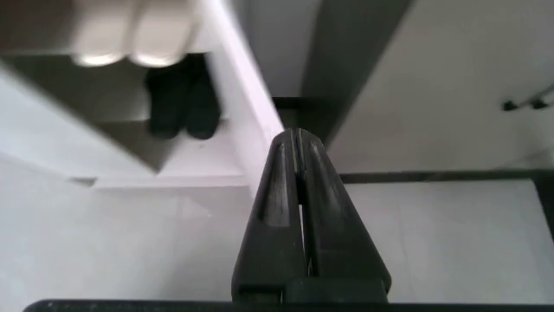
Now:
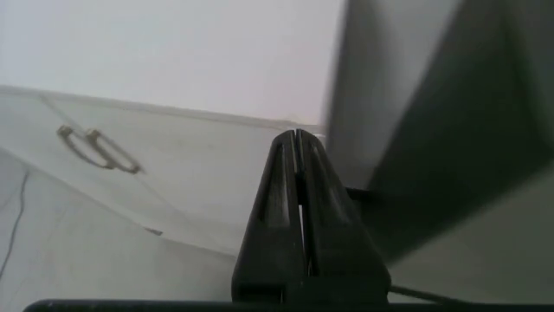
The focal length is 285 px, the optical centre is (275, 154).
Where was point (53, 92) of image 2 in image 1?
out of view
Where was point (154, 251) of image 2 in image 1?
[90, 206]
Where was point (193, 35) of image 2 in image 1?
out of view
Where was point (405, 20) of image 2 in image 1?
out of view
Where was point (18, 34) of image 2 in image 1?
out of view
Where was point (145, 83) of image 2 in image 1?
out of view
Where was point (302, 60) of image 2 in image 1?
out of view
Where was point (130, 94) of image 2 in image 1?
out of view
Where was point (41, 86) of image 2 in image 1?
out of view
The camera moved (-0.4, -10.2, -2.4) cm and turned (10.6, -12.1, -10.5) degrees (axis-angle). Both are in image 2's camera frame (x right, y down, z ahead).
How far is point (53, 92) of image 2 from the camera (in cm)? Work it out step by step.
Same point in image 1: out of view, so can't triangulate
Estimated depth ≈ 28.8 cm
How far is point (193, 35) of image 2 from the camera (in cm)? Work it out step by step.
Same point in image 1: out of view, so can't triangulate
Estimated depth ≈ 31.1 cm
